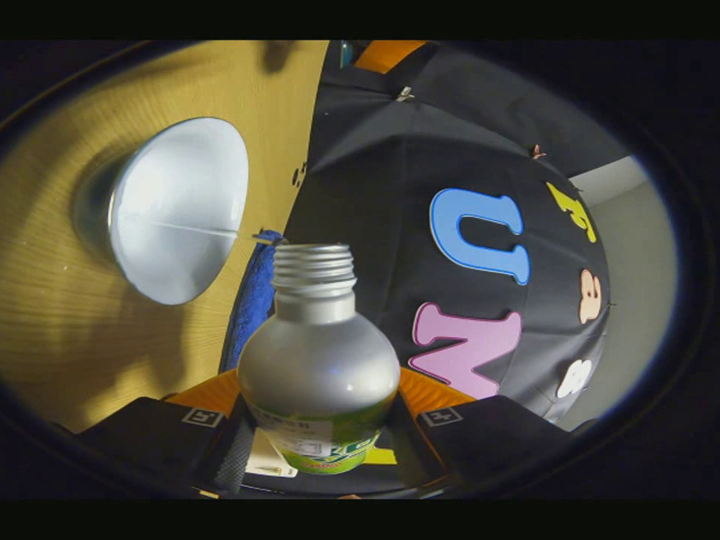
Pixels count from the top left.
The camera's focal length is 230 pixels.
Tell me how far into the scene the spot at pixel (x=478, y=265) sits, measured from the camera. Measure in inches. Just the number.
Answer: 18.3
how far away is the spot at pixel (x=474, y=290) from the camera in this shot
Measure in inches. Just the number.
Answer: 18.2
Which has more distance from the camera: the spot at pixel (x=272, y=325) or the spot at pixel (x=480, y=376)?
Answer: spot at pixel (x=480, y=376)
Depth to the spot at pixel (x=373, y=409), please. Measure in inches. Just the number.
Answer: 3.0
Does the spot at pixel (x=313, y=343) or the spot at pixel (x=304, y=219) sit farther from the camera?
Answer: spot at pixel (x=304, y=219)
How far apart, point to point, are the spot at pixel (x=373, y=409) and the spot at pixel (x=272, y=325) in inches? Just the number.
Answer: 2.3
